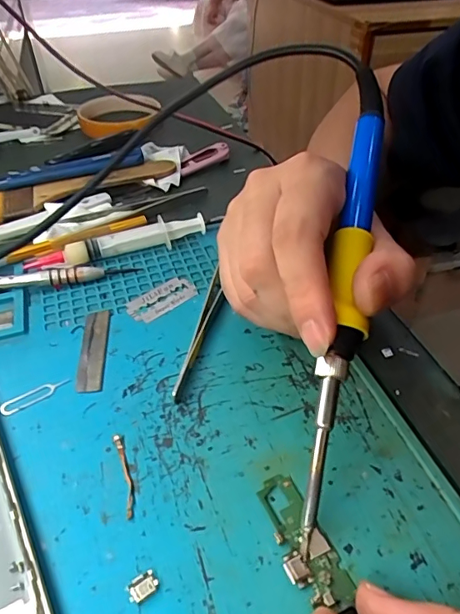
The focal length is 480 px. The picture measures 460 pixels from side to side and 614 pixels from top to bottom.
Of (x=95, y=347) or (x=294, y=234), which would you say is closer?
(x=294, y=234)

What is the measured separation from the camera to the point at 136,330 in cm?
26.2

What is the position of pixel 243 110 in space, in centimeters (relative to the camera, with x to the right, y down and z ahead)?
(6.8, -97.7, 238.9)

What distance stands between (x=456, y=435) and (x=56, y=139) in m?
0.425

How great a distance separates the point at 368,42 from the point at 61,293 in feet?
2.101

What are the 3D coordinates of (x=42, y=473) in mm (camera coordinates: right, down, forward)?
(-78, 69, 200)

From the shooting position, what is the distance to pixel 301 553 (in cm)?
17.2

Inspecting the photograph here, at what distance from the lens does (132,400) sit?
227mm

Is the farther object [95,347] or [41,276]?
[41,276]

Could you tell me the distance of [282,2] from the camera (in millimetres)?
1015

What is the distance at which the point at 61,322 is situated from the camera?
26.8 cm

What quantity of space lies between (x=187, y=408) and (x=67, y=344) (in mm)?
79

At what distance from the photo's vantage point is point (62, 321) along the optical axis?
0.269 meters

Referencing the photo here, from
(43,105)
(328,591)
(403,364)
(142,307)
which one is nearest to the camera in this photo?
(328,591)

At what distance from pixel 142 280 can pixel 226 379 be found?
0.095 meters

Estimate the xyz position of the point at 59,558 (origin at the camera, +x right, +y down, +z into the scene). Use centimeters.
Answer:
(-6.2, 9.2, 17.5)

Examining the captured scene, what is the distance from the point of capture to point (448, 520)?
0.594 feet

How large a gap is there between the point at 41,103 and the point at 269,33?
0.712 m

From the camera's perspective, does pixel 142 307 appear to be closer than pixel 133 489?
No

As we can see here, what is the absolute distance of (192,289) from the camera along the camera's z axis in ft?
0.935

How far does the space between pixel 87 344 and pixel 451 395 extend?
7.17 inches

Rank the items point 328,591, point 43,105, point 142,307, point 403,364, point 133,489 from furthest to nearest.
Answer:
point 43,105
point 142,307
point 403,364
point 133,489
point 328,591

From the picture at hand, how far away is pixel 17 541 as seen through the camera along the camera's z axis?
0.177m
